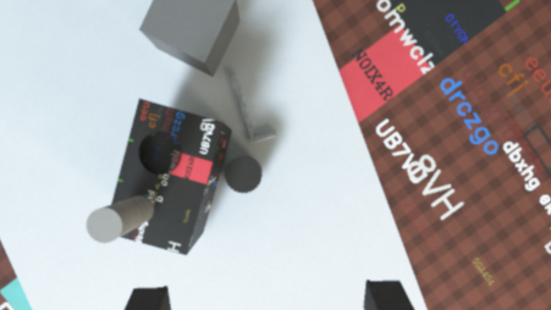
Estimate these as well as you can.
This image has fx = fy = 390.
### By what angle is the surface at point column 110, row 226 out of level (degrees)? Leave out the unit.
0

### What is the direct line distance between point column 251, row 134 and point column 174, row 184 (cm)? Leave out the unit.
7.5

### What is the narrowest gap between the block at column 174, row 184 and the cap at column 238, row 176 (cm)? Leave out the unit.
0.5

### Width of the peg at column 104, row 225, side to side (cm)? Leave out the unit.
1.5

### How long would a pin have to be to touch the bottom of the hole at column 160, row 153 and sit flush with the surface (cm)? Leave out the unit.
0.9

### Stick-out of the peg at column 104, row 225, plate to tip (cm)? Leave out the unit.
4.7

